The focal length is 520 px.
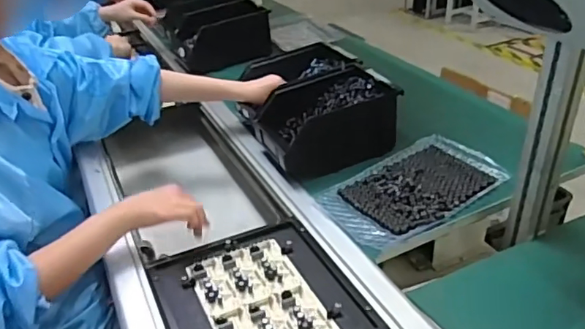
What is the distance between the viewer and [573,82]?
0.628 meters

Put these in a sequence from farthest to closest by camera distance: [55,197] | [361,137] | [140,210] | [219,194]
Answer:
[219,194] > [361,137] > [55,197] > [140,210]

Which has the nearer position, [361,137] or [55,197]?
[55,197]

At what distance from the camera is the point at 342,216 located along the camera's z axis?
2.555 feet

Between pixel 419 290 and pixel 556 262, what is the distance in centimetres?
19.9

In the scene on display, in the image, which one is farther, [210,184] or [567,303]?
[210,184]

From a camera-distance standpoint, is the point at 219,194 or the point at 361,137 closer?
the point at 361,137

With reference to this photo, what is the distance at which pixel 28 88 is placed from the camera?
77.9cm

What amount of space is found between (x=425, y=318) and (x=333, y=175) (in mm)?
313

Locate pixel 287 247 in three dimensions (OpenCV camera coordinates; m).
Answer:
(-0.007, 0.118, 0.732)

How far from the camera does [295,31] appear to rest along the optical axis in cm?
140.0

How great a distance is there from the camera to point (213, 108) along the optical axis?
1.117 m

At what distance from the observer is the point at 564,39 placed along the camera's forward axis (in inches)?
24.00

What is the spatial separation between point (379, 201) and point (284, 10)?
3.237 feet

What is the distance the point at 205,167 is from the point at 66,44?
0.365 meters

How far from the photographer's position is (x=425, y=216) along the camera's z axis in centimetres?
75.2

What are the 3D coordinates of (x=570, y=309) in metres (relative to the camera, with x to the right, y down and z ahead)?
(0.341, 0.178, 0.629)

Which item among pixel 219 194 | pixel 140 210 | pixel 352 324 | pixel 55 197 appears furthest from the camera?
pixel 219 194

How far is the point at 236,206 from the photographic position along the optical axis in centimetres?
99.2

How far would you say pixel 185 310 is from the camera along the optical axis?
644mm

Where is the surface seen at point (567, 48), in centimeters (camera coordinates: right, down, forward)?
(31.8, -13.3, 61.1)

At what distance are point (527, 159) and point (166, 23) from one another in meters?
1.048

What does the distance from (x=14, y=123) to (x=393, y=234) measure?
0.550 metres
